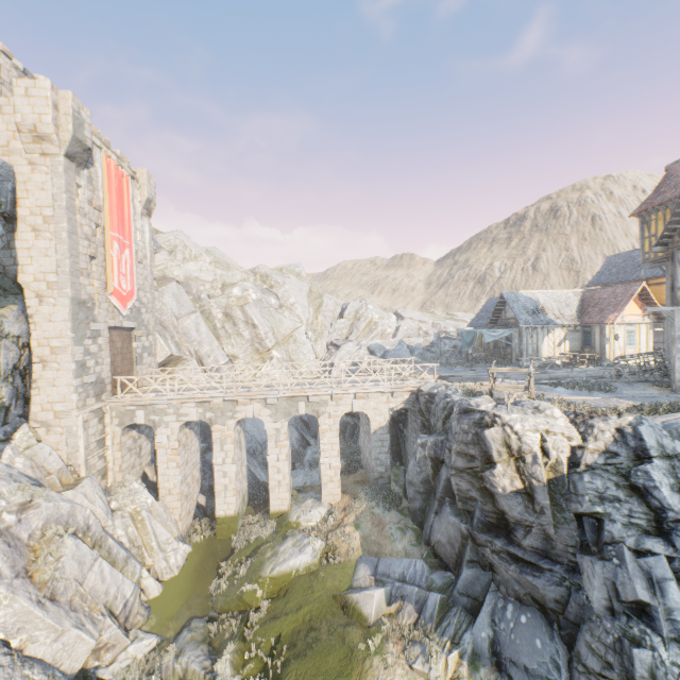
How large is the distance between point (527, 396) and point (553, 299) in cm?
2117

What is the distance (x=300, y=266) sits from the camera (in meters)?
44.8

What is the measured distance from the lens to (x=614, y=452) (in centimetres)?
1047

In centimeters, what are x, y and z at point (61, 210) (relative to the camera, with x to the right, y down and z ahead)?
(-1284, -594, 1565)

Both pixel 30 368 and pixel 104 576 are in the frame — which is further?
pixel 30 368

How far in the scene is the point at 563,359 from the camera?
93.6 ft

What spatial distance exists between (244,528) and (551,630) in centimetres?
1580

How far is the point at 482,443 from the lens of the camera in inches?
502

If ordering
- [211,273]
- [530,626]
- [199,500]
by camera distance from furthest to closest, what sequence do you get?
[211,273] > [199,500] > [530,626]

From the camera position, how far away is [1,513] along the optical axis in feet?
36.1

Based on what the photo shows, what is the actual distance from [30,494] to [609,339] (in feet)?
116

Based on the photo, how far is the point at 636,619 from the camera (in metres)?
8.69

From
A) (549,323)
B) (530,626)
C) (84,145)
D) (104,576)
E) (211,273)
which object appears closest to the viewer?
(530,626)

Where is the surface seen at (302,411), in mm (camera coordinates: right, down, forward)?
(-2167, 4120, 19531)

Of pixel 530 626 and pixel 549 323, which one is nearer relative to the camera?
pixel 530 626

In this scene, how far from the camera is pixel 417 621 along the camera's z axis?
39.9ft

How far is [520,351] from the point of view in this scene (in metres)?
28.5

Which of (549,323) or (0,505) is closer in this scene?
(0,505)

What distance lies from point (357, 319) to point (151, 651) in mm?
33717

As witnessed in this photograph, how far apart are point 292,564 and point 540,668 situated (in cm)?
941

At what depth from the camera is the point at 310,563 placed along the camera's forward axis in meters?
15.2

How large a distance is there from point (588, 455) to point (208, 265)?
34388 millimetres

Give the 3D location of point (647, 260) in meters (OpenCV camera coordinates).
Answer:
(18.22, -4.69, 20.14)
